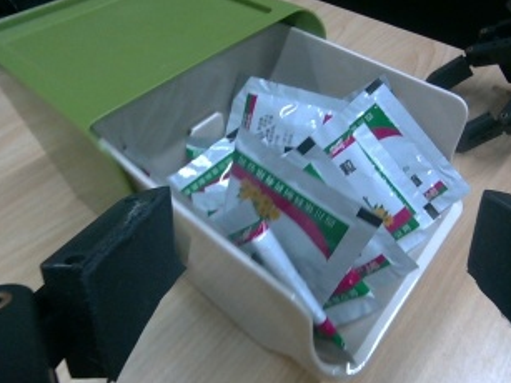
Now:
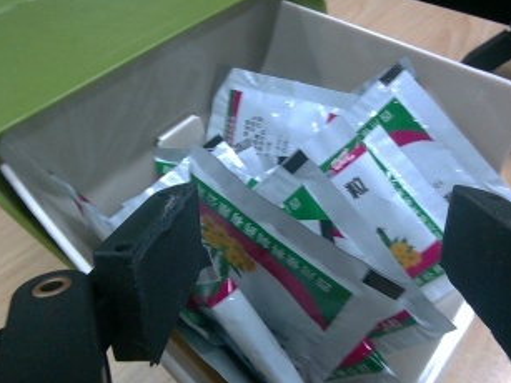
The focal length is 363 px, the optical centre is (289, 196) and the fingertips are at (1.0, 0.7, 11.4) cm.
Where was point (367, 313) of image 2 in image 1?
[357, 241]
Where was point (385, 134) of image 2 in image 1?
[368, 130]
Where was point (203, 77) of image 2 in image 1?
[225, 83]
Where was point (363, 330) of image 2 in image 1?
[354, 257]
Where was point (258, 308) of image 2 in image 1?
[283, 244]
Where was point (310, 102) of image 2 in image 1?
[310, 105]
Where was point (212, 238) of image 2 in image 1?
[246, 197]
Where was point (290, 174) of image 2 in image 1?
[301, 154]
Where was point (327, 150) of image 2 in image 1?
[327, 139]
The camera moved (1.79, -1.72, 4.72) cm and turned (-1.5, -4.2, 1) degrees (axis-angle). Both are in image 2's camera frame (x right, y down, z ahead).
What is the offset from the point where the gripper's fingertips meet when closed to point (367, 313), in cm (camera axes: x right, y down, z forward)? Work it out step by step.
Match in image 1: (357, 241)
Lens distortion: small
Without the rotation = (357, 241) rotated by (1.5, 4.2, -1) degrees = (385, 231)
Parallax in y = 231 - 313 = -82 px
Pixels from centre = 231 - 196 = 35 px
Depth = (focal length * move down - pixels from centre * move ahead) / parallax = (363 * (-1.72) - 35 * 4.72) / (-82) = (-624.36 - 165.2) / (-82) = -789.56 / (-82) = 9.6 cm
Right of the camera = (x - centre x) * depth / focal length = (367 - 289) * 9.6 / 363 = 2.1 cm
Down from the camera = (y - centre y) * depth / focal length = (313 - 196) * 9.6 / 363 = 3.1 cm
Offset = (right, down, depth) - fingertips = (2.1, 3.1, 9.6) - (1.0, 0.7, 11.4) = (1.1, 2.4, -1.8) cm
Between the fingers? maybe
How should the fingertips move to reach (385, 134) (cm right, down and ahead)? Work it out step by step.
Match in image 1: (368, 130)
Lens distortion: small
Without the rotation = (368, 130) rotated by (1.5, 4.2, -1) degrees = (396, 117)
Parallax in y = 117 - 134 = -17 px
Pixels from centre = 117 - 196 = -79 px
Depth = (focal length * move down - pixels from centre * move ahead) / parallax = (363 * (-1.72) - (-79) * 4.72) / (-17) = (-624.36 - (-372.88)) / (-17) = -251.48 / (-17) = 14.8 cm
Right of the camera = (x - centre x) * depth / focal length = (385 - 289) * 14.8 / 363 = 3.9 cm
Down from the camera = (y - centre y) * depth / focal length = (134 - 196) * 14.8 / 363 = -2.5 cm
Offset = (right, down, depth) - fingertips = (3.9, -2.5, 14.8) - (1.0, 0.7, 11.4) = (2.9, -3.2, 3.4) cm
Between the fingers? no
